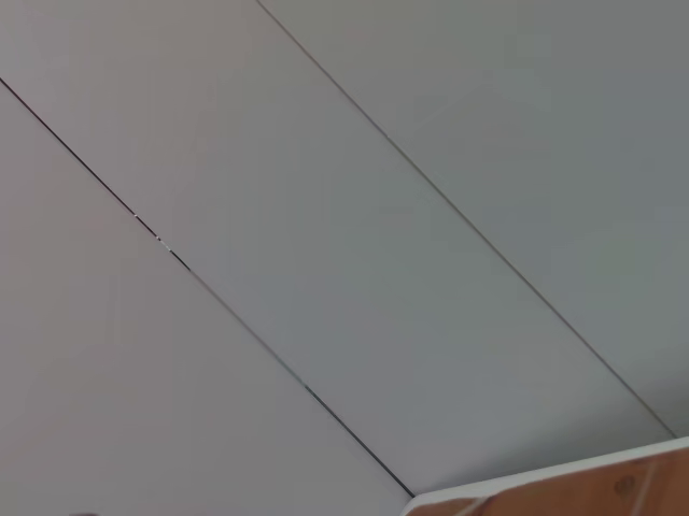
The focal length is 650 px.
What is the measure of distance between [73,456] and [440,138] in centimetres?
60.0

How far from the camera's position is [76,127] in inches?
28.53

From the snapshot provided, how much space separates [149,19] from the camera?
2.231 feet

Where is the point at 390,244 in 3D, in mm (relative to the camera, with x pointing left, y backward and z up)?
(-42, -710, 16)

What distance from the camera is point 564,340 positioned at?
2.294 ft

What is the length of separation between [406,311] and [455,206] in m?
0.130

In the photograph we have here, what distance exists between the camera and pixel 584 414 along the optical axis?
2.363ft

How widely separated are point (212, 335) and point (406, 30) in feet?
1.318

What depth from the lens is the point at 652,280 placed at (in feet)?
2.087

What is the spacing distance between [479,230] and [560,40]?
0.197 metres

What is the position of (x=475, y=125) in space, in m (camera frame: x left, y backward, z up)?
(-0.122, -0.644, 0.133)

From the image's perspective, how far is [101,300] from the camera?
77.0 centimetres

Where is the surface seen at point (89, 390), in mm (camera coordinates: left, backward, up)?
(317, -797, -159)

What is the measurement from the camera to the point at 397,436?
76.6cm

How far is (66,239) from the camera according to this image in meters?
0.757

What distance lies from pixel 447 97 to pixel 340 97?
4.26 inches

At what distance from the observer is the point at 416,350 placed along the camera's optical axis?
2.405ft

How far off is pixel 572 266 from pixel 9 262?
63.4 centimetres
